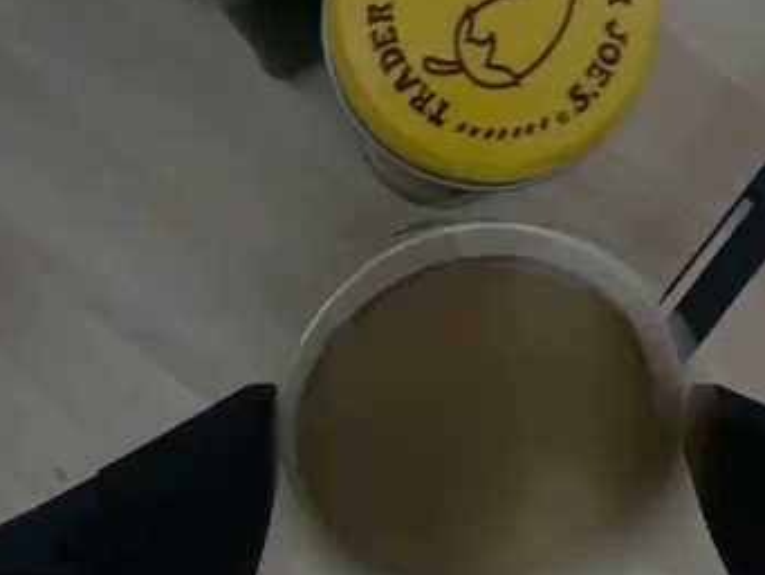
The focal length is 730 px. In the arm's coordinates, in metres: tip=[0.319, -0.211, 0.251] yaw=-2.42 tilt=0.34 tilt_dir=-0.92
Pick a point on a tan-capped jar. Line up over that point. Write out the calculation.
Tan-capped jar: pixel (481, 407)
Where the gripper would land: (486, 410)
Offset right in the image: about -0.001 m
Offset up in the image: about 0.001 m
Image right, in the arm's axes = (cos(yaw), sin(yaw)) = (cos(-2.42), sin(-2.42)) = (-0.751, -0.661)
Image up, in the arm's axes = (-sin(yaw), cos(yaw)) = (0.661, -0.751)
Move = offset right * image right + offset up * image up = -0.001 * (-0.751, -0.661) + 0.001 * (0.661, -0.751) = (0.001, 0.000) m
Goal = tip + move = (0.319, -0.211) + (0.001, 0.000) = (0.320, -0.211) m
Distance to move = sqrt(0.001^2 + 0.000^2) = 0.001 m
Lined up before the move (within 0.02 m)? 0.001 < 0.02, so yes
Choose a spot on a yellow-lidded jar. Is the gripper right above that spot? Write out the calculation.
Yellow-lidded jar: pixel (490, 16)
Where the gripper would land: (486, 410)
Offset right in the image: about -0.001 m
Offset up in the image: about 0.057 m
Image right, in the arm's axes = (cos(yaw), sin(yaw)) = (cos(-2.42), sin(-2.42)) = (-0.751, -0.661)
Image up, in the arm's axes = (-sin(yaw), cos(yaw)) = (0.661, -0.751)
Move = offset right * image right + offset up * image up = -0.001 * (-0.751, -0.661) + 0.057 * (0.661, -0.751) = (0.038, -0.042) m
Goal = tip + move = (0.319, -0.211) + (0.038, -0.042) = (0.357, -0.253) m
Distance to move = sqrt(0.038^2 + (-0.042)^2) = 0.057 m
Lined up (within 0.02 m)? 0.057 >= 0.02, so no
